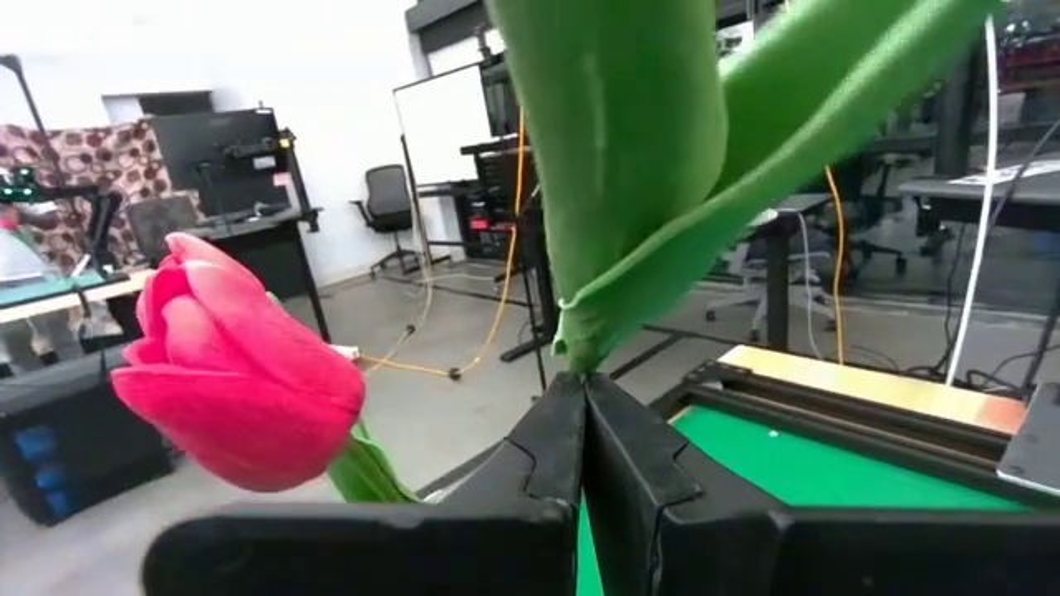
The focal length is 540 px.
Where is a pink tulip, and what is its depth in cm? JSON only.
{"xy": [234, 379], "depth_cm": 8.9}
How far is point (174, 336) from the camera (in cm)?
8.8
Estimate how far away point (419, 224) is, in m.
4.921
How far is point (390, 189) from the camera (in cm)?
499.2
